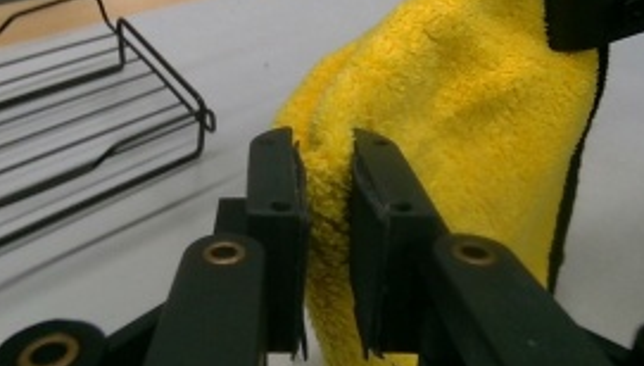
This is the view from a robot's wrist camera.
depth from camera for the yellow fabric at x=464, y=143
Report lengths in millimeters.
150

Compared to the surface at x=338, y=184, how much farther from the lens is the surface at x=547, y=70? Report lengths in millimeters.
67

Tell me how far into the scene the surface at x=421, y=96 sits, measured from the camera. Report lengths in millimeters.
134

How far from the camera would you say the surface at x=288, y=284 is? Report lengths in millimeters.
79

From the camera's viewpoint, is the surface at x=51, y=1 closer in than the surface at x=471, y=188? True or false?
false

